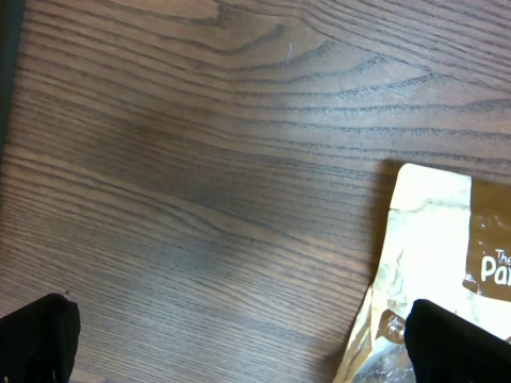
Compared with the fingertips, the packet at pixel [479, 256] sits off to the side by 16 cm right.
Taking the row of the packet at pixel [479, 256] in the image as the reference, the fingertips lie below it.
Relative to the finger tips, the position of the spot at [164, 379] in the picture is lower.
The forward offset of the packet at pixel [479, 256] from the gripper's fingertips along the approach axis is 11 cm.
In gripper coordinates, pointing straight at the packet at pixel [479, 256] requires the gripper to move down.
